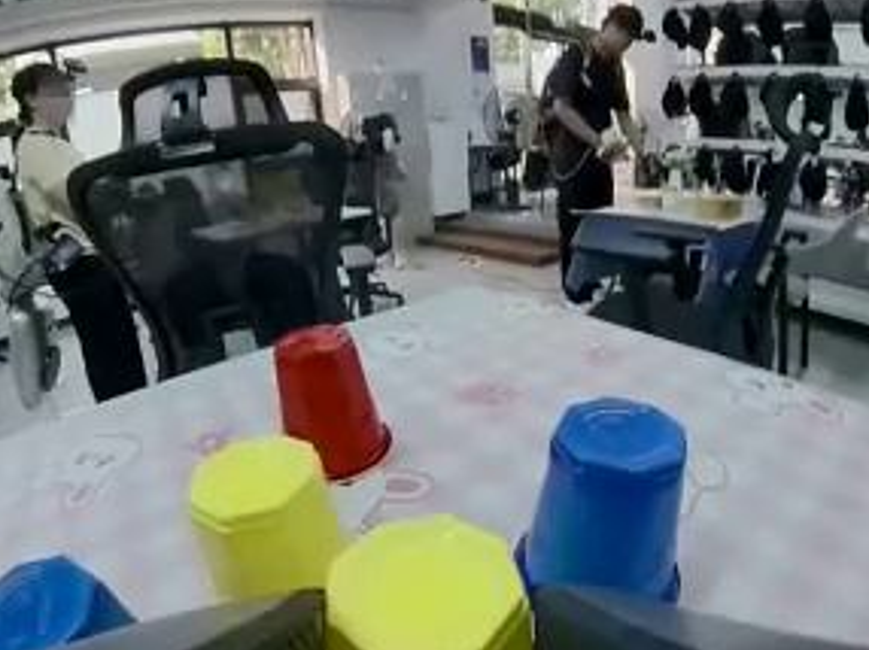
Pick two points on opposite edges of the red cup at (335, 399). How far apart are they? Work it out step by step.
Physical span ~ 5.4 cm
Endpoints: (281, 420), (369, 386)
Apparent span = sqrt((369 - 281)**2 + (420 - 386)**2) = 94 px
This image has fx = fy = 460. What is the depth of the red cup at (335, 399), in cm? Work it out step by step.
Distance from the camera = focal length * physical span / apparent span = 460 * 5.4 / 94 = 26.4 cm
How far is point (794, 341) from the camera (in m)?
2.09
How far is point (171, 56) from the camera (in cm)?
335.1
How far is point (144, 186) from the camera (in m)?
0.69
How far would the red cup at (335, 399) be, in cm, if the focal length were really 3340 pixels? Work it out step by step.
Distance from the camera = focal length * physical span / apparent span = 3340 * 5.4 / 94 = 191.9 cm
